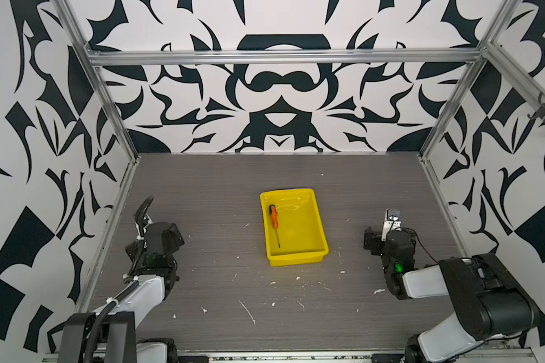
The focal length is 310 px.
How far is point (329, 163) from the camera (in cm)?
125.4
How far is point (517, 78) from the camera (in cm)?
79.1
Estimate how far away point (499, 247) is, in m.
0.892
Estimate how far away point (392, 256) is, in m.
0.763
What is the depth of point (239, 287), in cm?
90.1
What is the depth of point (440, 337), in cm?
59.3
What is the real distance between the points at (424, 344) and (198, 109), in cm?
97.2
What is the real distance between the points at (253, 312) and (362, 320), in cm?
29.8
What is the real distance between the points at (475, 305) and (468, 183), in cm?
66.9
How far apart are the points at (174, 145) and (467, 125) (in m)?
1.073
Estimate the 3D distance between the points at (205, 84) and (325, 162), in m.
0.553
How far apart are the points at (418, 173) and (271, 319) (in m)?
0.803
